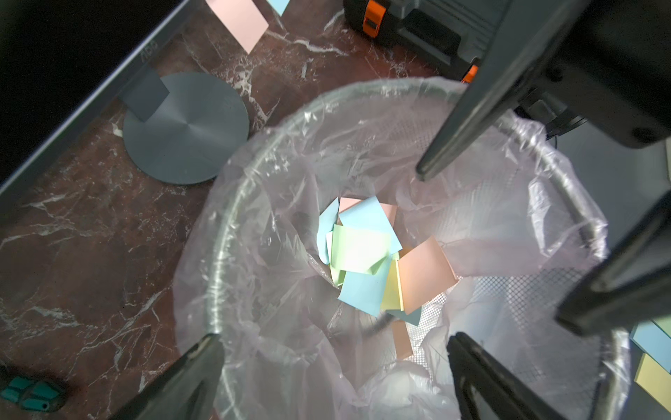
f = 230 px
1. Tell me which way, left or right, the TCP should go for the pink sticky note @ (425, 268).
For the pink sticky note @ (425, 268), it's right.
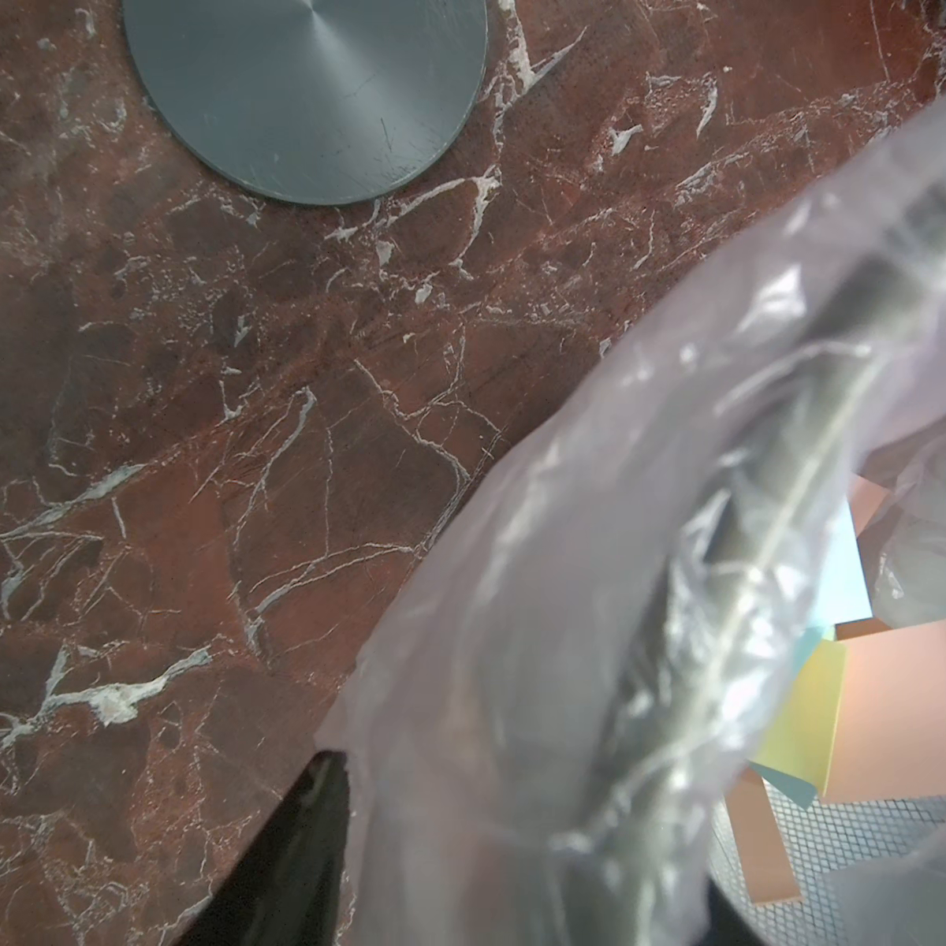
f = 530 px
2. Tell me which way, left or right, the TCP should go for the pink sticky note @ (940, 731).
For the pink sticky note @ (940, 731), it's right.
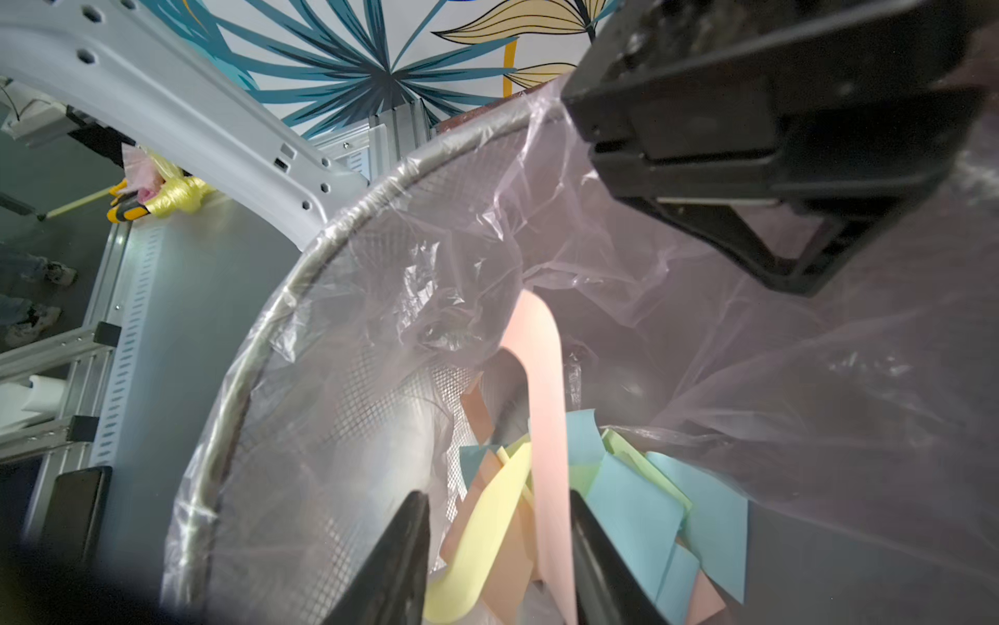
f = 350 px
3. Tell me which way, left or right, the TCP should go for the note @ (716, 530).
For the note @ (716, 530), it's right.
